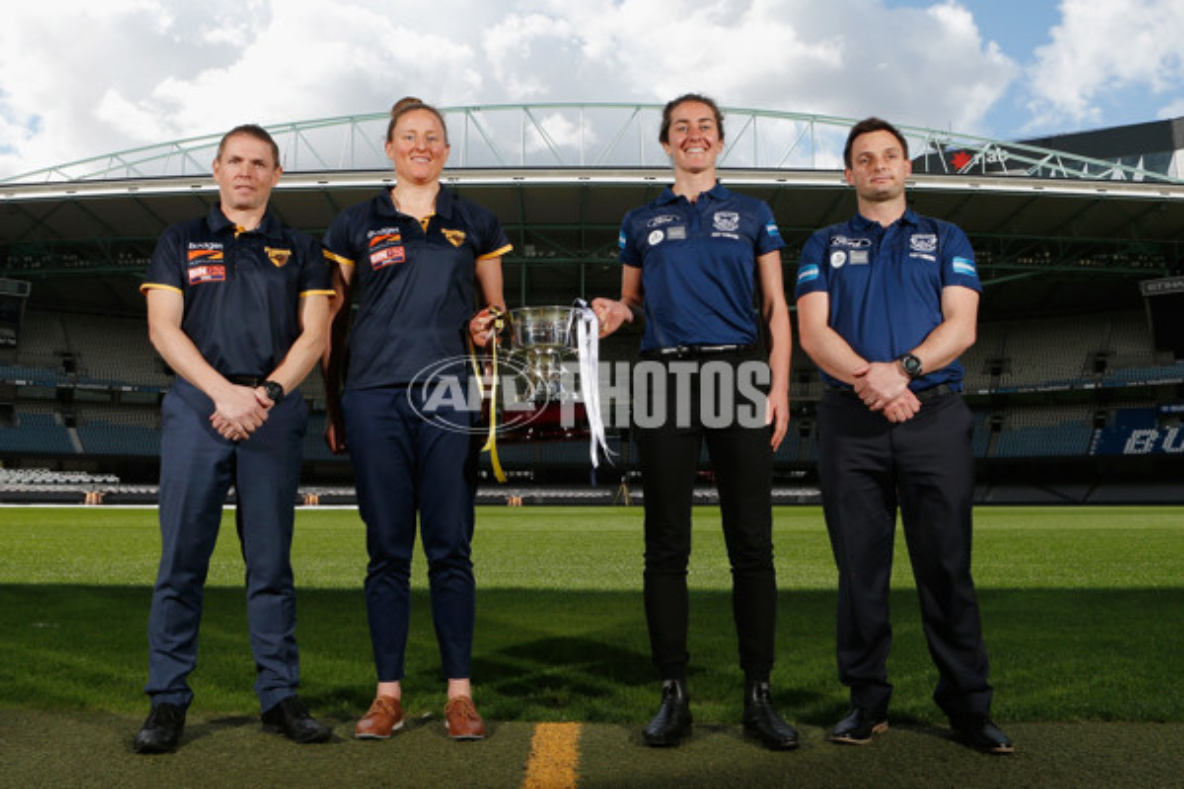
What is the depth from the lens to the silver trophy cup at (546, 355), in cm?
339.3
